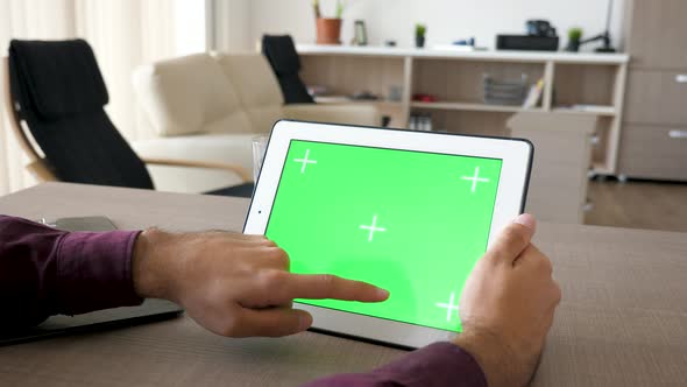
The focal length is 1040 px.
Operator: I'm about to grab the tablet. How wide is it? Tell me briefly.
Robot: 23.5cm or so.
